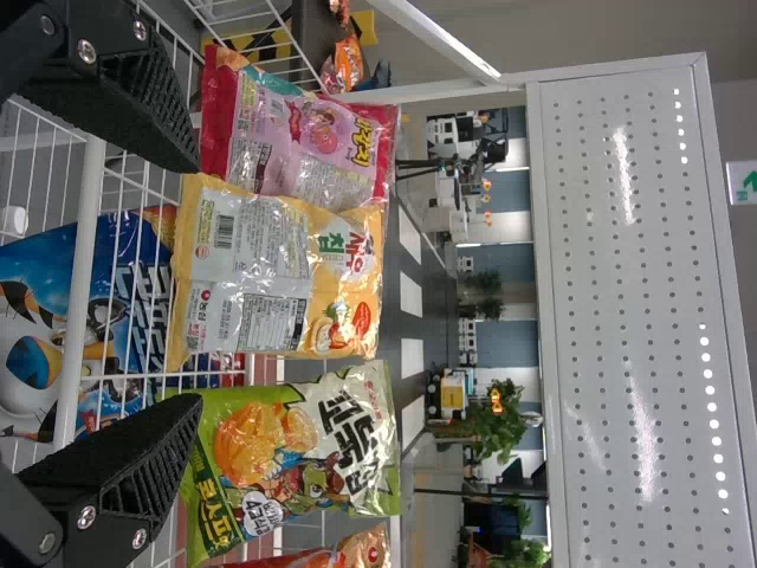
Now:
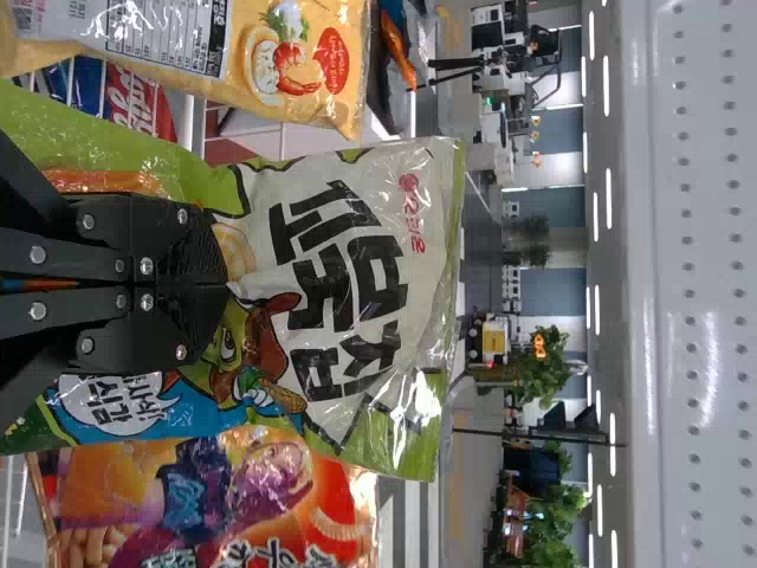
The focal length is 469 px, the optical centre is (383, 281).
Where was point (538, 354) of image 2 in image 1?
[495, 409]
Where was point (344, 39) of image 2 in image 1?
[369, 304]
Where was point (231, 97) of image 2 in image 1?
[300, 356]
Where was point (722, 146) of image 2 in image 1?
[598, 399]
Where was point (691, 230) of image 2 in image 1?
[583, 449]
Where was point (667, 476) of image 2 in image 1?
out of view
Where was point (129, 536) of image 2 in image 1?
out of view
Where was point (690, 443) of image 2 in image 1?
out of view
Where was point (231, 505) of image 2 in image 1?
out of view
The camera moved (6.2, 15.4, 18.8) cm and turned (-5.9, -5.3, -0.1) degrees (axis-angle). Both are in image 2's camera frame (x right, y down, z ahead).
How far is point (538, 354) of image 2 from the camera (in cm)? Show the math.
Same point in image 1: (495, 409)
Lens distortion: small
With the camera's turn undone = (495, 409) rotated by (5.9, 5.3, 0.1) degrees = (539, 361)
Parallax in y = 361 - 354 = 7 px, too small to triangulate
Estimated depth ≈ 706.6 cm
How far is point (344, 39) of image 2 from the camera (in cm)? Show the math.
Same point in image 1: (369, 304)
Lens distortion: small
With the camera's turn undone = (369, 304) rotated by (5.9, 5.3, 0.1) degrees = (412, 256)
Parallax in y = 256 - 39 = 217 px
Pixels from centre = 256 - 281 = -25 px
Depth = (focal length × move down - pixels from centre × move ahead) / parallax = (469 × 15.4 - (-25) × 18.8) / 217 = (7222.6 - (-470)) / 217 = 7692.6 / 217 = 35.4 cm
